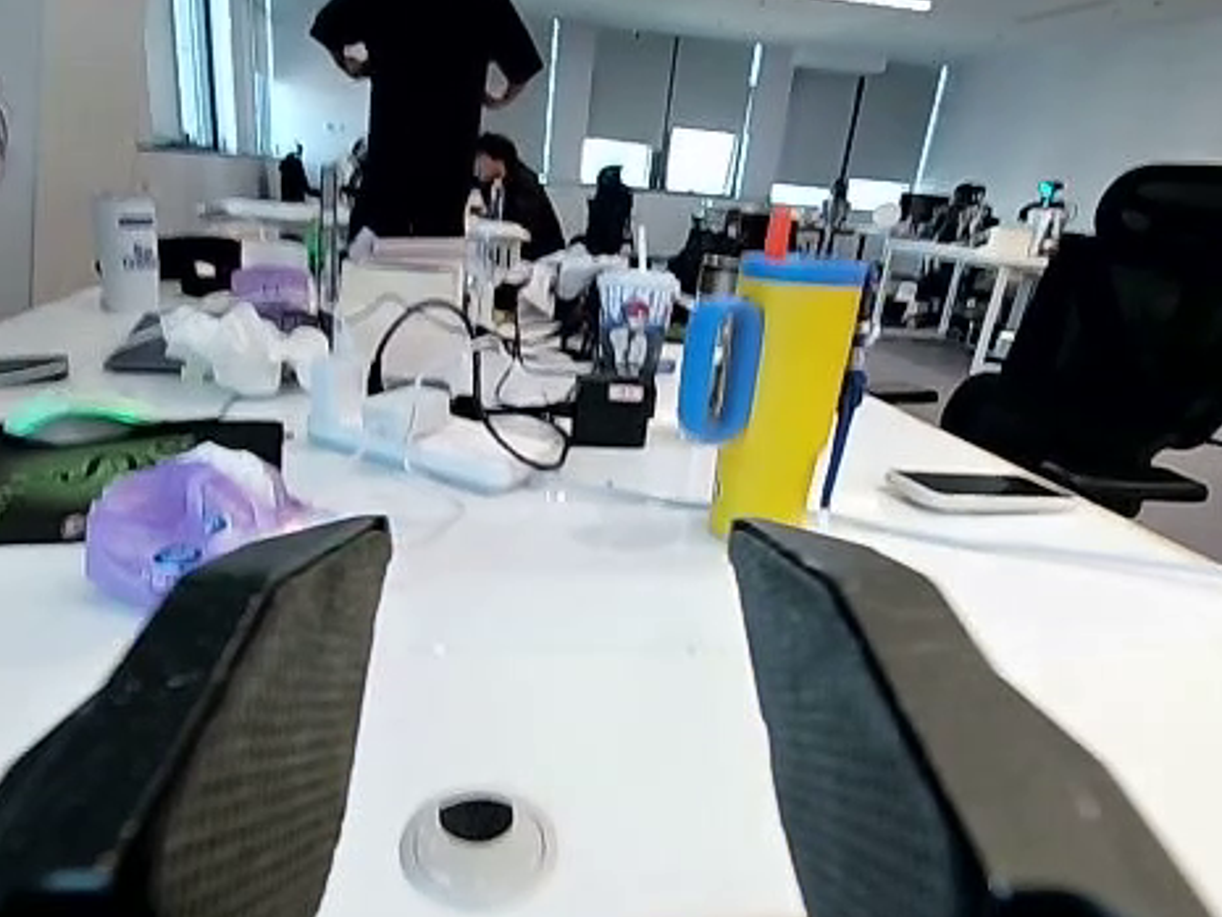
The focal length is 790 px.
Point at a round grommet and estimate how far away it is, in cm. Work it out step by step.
Position in the image: (476, 849)
Opposite edges: (400, 849), (553, 849)
Apparent size = 553 - 400 = 153 px
Physical size ≈ 5.7 cm
Depth = focal length * physical size / apparent size = 790 * 5.7 / 153 = 29.4 cm
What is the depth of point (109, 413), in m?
0.688
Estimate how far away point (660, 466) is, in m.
0.729
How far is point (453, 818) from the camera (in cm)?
31.1
